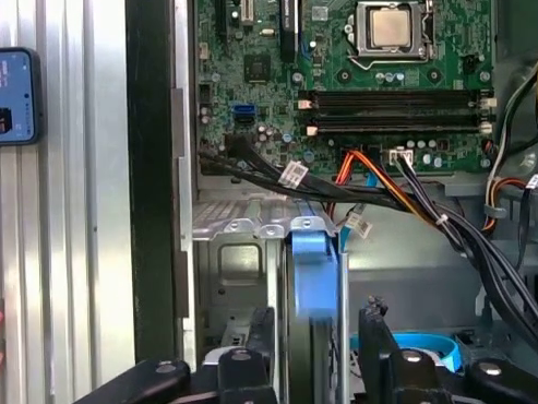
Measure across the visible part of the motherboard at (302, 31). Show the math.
Physical size ≈ 24.5 cm
Edge pixels: (198, 31), (491, 31)
Apparent size = 491 − 198 = 293 px
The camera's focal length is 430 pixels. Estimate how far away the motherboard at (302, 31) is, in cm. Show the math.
Distance = focal length × physical size ÷ apparent size = 430 × 24.5 ÷ 293 = 36.0 cm
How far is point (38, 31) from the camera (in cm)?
35.9
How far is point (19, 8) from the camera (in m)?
0.36
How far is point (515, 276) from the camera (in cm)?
28.3
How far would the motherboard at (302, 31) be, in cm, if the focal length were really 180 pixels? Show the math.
Distance = focal length × physical size ÷ apparent size = 180 × 24.5 ÷ 293 = 15.1 cm
